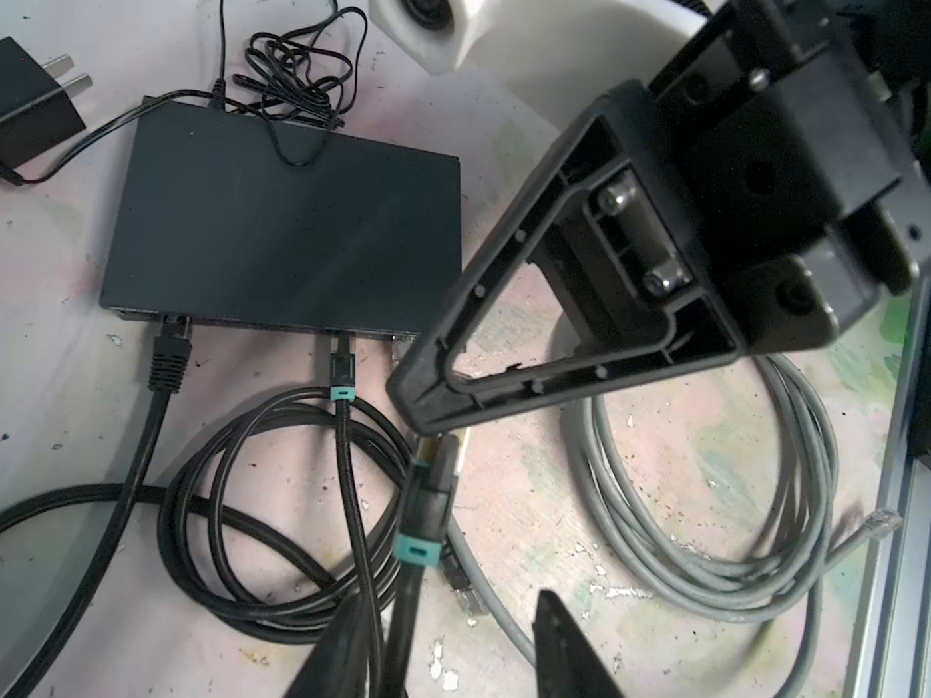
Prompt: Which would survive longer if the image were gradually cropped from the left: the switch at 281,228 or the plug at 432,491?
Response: the plug

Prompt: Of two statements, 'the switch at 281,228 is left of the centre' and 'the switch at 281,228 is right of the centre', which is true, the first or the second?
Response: the first

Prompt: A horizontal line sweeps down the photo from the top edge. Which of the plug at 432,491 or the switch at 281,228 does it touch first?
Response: the switch

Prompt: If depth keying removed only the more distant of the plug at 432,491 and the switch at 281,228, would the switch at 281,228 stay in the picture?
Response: no

